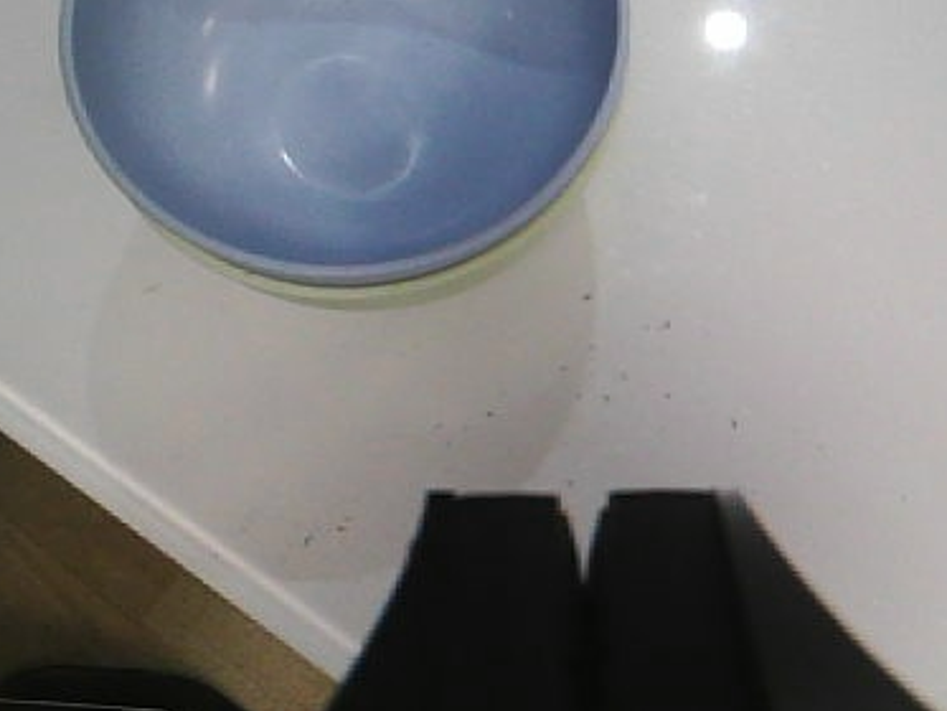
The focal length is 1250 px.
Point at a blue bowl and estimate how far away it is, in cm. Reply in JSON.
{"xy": [346, 6], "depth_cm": 36.0}
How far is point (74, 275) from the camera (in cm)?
35.5
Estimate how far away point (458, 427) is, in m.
0.34
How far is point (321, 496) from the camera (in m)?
0.33
